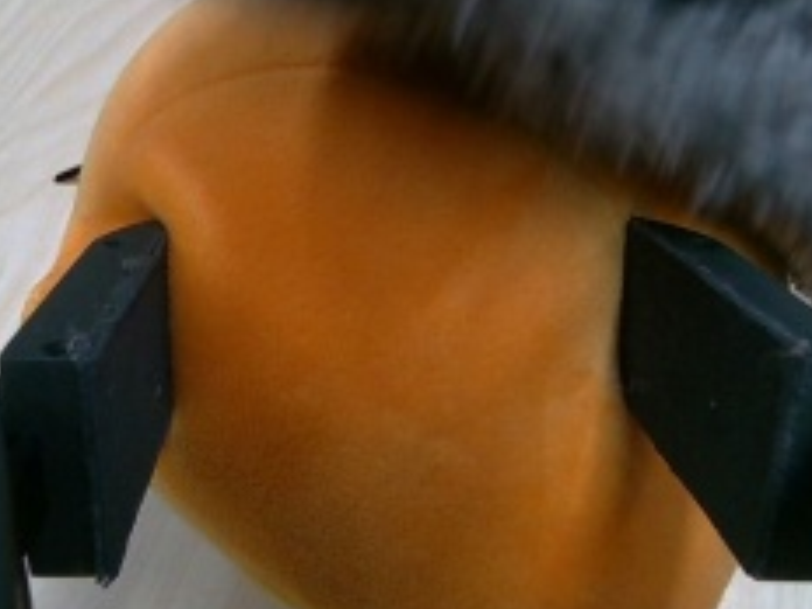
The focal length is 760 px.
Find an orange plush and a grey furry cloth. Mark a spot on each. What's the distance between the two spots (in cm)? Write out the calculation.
Orange plush: pixel (411, 463), depth ≈ 8.7 cm
Grey furry cloth: pixel (782, 92), depth ≈ 8.0 cm
Offset across the image ≈ 5.7 cm
Depth offset = 8.7 - 8.0 = 0.7 cm
Straight-line distance = sqrt(offset across the image^2 + depth offset^2) = sqrt(5.7^2 + 0.7^2) = 5.7 cm
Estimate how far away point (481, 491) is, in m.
0.086
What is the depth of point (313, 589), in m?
0.094
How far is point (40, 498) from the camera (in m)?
0.067
